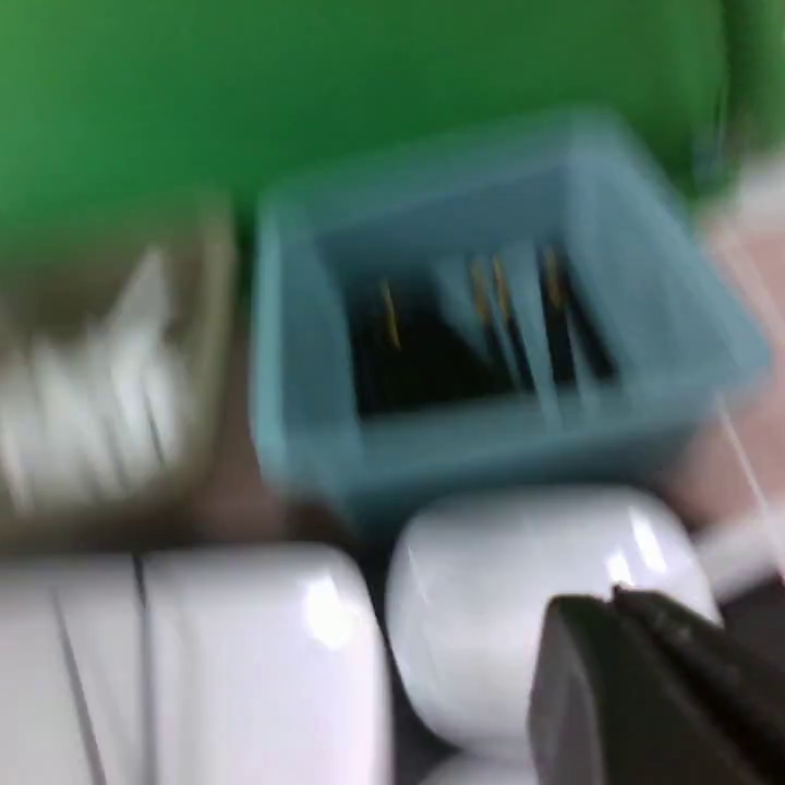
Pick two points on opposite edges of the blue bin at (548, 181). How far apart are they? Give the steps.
Physical span: about 19.5 cm
Edges: (253, 371), (716, 273)
Apparent span = sqrt((716 - 253)^2 + (371 - 273)^2) = 473 px
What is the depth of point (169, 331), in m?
0.576
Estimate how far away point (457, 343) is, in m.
0.530
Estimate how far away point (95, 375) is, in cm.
55.5
